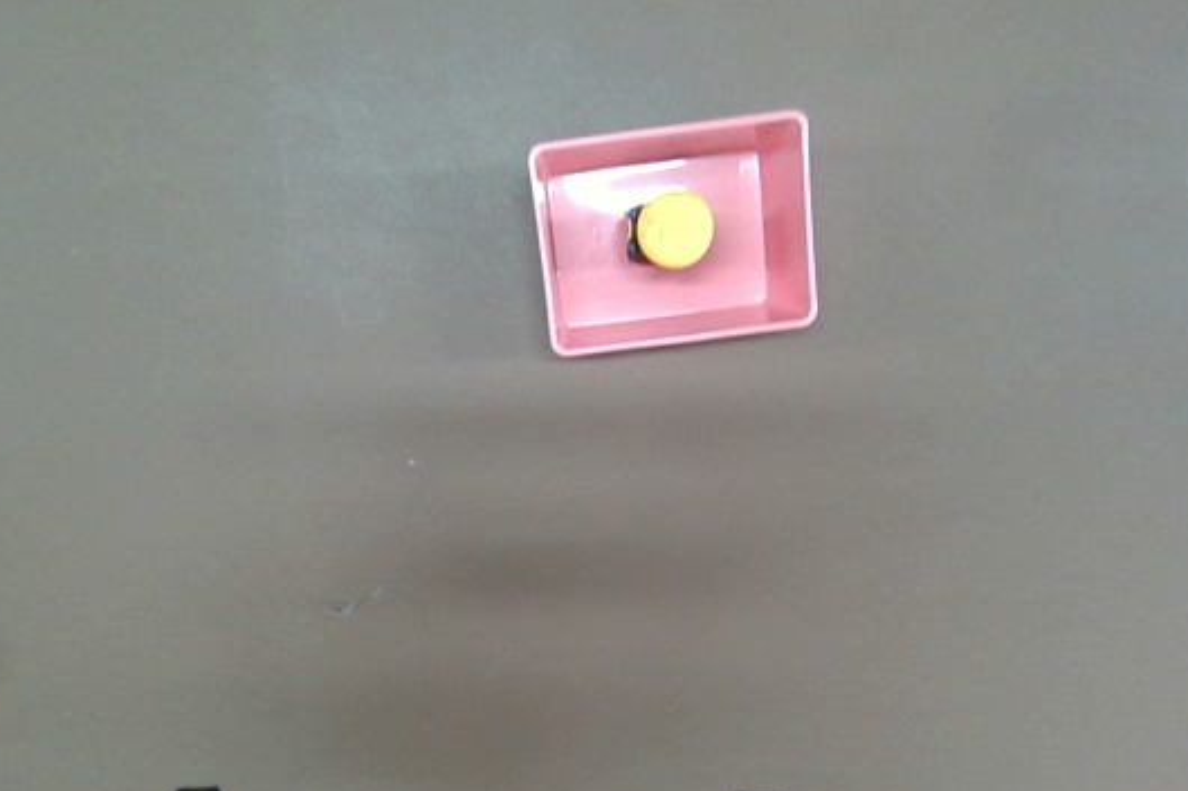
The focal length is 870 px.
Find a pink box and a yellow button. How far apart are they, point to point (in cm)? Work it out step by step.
Pink box: at (611, 304), depth: about 53.2 cm
Yellow button: at (677, 221), depth: about 44.1 cm
Difference across the image: about 3.4 cm
Depth difference = 53.2 - 44.1 = 9.1 cm
Straight-line distance = sqrt(difference across the image^2 + depth difference^2) = sqrt(3.4^2 + 9.1^2) = 9.7 cm
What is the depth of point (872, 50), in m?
0.499
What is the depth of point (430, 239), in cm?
52.3
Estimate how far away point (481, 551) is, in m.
0.572
